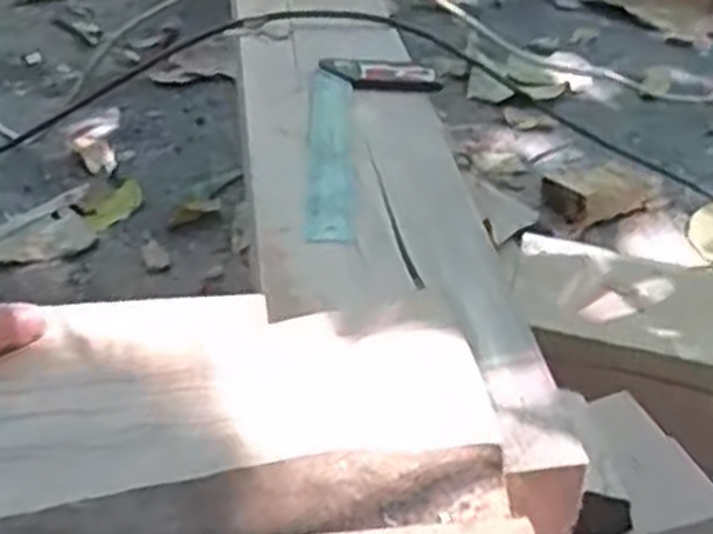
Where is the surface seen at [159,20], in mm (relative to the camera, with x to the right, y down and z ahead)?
(-361, -453, 1722)

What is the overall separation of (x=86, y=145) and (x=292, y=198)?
79.9 cm

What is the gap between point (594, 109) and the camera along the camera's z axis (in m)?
1.715

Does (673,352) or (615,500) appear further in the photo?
(673,352)

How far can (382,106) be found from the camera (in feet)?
2.845

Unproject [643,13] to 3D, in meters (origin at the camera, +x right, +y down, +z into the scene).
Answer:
(0.621, -0.551, 2.071)

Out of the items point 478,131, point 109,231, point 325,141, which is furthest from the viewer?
point 478,131

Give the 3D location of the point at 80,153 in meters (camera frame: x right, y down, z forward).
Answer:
(-0.417, -0.172, 1.415)

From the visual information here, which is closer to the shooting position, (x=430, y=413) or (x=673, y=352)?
(x=430, y=413)

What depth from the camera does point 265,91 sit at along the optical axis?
89.4 centimetres

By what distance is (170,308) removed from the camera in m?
0.469

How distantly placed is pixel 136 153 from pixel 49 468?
3.677 feet

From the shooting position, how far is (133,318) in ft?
1.516

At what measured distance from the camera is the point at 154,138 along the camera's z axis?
1.507 m

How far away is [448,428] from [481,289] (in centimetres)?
25.1

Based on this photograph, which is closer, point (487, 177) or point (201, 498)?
point (201, 498)

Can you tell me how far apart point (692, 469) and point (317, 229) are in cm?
34.3

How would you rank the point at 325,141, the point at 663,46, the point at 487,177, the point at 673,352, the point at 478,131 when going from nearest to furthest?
the point at 325,141, the point at 673,352, the point at 487,177, the point at 478,131, the point at 663,46

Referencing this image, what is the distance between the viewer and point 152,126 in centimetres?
154.7

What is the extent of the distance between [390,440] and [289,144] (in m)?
0.454

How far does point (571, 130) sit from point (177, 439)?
1.333 m

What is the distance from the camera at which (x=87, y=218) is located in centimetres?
126.9

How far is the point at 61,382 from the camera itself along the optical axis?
42.3 centimetres
